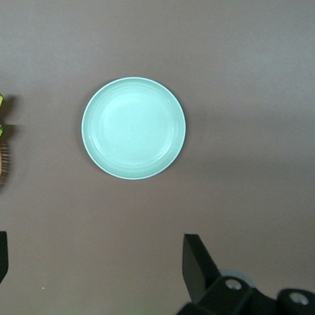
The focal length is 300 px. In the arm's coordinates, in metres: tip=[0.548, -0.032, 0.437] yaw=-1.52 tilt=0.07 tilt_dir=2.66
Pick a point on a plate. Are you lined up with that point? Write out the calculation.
Plate: at (132, 128)
Where the gripper would land: (117, 137)
Gap right in the image ~ 0.030 m
Gap up in the image ~ 0.016 m
Image right, in the arm's axes = (cos(yaw), sin(yaw)) = (cos(-1.52), sin(-1.52)) = (0.051, -0.999)
Image up, in the arm's axes = (-sin(yaw), cos(yaw)) = (0.999, 0.051)
Move = gap right * image right + gap up * image up = 0.030 * (0.051, -0.999) + 0.016 * (0.999, 0.051) = (0.018, -0.029) m
Goal = tip + move = (0.548, -0.032) + (0.018, -0.029) = (0.566, -0.061) m
Distance to move = sqrt(0.018**2 + (-0.029)**2) = 0.034 m
Lined up (within 0.02 m)? 0.034 >= 0.02, so no
